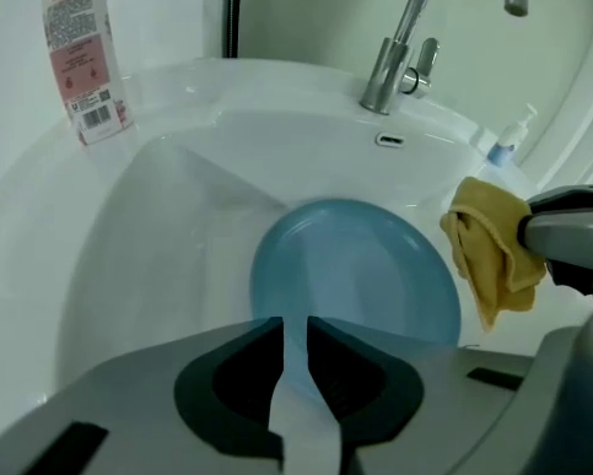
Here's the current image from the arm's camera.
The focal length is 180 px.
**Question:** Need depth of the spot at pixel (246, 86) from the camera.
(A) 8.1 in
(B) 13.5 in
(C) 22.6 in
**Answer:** (A) 8.1 in

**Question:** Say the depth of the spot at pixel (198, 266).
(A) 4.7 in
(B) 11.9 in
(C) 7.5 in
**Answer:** (C) 7.5 in

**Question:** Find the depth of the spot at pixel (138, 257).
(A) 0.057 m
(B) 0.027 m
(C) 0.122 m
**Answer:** (C) 0.122 m

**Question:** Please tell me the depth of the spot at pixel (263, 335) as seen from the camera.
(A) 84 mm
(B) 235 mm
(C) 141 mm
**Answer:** (A) 84 mm

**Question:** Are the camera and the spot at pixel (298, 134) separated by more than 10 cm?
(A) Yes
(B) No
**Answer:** (A) Yes

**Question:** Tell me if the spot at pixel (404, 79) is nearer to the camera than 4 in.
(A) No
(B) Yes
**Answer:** (A) No

